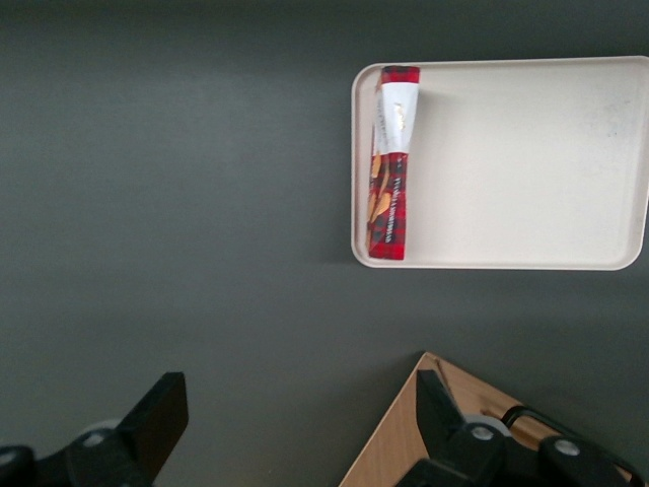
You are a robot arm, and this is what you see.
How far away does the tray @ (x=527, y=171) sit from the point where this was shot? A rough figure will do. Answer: 51 centimeters
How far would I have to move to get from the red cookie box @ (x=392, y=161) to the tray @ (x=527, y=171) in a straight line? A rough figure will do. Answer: 20 centimeters
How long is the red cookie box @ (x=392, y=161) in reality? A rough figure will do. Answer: 21 centimeters
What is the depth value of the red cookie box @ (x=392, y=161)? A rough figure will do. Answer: 44 centimeters
